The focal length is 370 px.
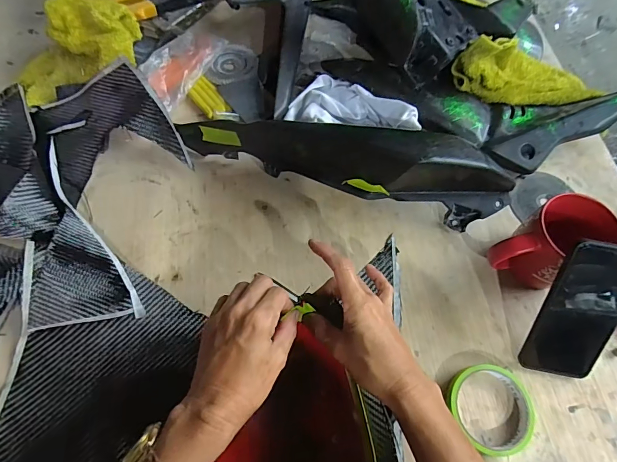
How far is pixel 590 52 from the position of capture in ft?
4.012

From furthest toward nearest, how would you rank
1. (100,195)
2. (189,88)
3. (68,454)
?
(189,88), (100,195), (68,454)

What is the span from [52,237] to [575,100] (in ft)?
2.447

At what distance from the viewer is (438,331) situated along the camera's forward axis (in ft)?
1.454

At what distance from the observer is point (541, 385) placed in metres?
0.418

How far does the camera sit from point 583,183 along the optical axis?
1.746ft

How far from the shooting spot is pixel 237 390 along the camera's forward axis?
29.5cm

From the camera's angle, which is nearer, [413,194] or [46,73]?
[413,194]

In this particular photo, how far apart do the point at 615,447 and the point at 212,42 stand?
0.761 meters

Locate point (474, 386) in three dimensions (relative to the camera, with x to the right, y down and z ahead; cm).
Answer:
(19.1, 17.9, 41.8)

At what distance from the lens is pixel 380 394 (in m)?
0.319

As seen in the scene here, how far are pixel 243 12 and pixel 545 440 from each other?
0.784 meters

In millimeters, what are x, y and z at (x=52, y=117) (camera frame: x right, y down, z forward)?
(-362, -161, 541)

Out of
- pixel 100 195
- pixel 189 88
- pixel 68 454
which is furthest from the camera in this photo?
pixel 189 88

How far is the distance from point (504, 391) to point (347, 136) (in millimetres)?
347

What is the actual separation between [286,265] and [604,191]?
476mm

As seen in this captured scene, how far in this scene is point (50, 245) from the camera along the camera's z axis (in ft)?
1.439

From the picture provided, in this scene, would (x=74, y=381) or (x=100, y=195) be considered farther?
(x=100, y=195)

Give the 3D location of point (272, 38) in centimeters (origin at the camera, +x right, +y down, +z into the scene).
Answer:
(-6.2, -33.9, 65.4)

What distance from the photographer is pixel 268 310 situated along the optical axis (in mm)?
318

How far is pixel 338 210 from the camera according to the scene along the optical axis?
1.677 ft

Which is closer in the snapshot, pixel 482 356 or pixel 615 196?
pixel 482 356

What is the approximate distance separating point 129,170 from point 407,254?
1.317ft
